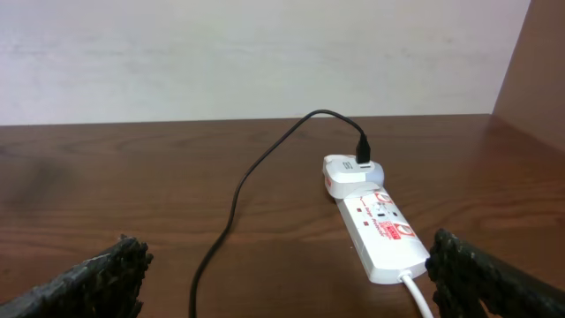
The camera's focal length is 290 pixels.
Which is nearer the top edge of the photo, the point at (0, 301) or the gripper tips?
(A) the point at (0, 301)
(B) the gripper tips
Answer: (B) the gripper tips
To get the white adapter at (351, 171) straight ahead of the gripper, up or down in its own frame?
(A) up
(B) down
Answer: (B) down
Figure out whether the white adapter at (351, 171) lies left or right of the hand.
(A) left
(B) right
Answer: (B) right
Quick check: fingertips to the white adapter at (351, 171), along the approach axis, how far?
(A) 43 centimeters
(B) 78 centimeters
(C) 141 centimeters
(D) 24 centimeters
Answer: (D) 24 centimeters
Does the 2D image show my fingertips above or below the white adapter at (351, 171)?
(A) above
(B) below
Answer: (B) below
